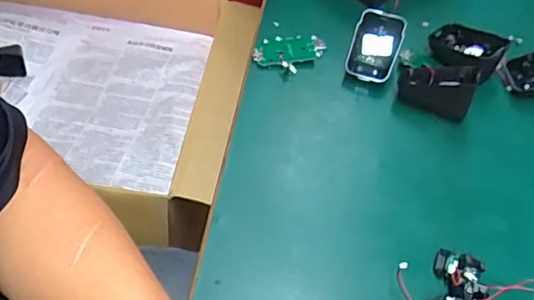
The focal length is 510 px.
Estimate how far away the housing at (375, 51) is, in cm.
49.8
